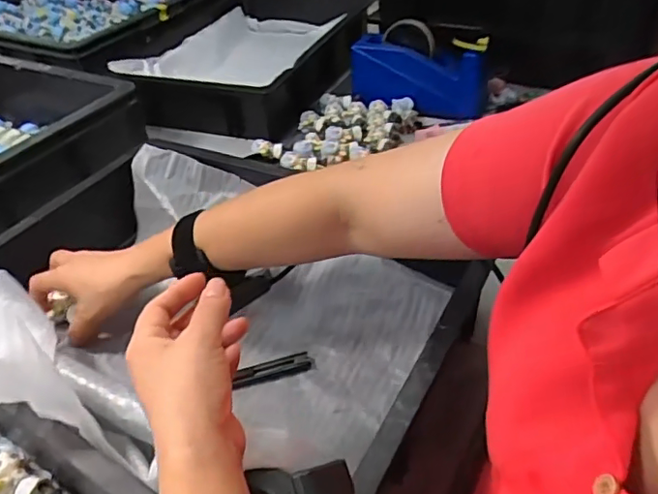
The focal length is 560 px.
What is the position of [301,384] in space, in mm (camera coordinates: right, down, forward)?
(-24, 122, 495)

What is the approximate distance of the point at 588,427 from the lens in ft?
0.82

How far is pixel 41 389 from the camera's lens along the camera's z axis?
360mm

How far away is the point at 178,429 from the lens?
27.9 centimetres

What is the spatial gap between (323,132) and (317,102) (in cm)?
7.0

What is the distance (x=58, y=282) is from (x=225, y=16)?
627 millimetres

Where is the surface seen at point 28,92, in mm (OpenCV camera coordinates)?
(-455, -234, 845)

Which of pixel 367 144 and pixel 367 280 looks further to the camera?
pixel 367 144

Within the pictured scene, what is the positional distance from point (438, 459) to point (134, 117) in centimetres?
57.4

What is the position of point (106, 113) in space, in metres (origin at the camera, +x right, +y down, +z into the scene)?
(-0.279, -0.167, 0.701)

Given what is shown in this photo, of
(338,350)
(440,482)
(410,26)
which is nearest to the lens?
(440,482)

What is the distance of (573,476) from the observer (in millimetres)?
250

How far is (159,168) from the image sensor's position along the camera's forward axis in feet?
2.08

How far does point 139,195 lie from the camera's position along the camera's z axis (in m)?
0.64

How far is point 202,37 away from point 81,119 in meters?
0.34

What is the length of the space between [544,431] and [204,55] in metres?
0.85

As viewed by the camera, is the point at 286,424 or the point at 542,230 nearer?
the point at 542,230

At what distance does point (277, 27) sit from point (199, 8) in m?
0.13

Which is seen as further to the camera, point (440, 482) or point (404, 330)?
point (404, 330)

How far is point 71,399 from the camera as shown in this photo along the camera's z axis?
1.201 feet

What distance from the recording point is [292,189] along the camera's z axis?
44.1cm

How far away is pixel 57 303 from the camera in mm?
563

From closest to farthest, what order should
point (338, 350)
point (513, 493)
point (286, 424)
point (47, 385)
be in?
point (513, 493), point (47, 385), point (286, 424), point (338, 350)
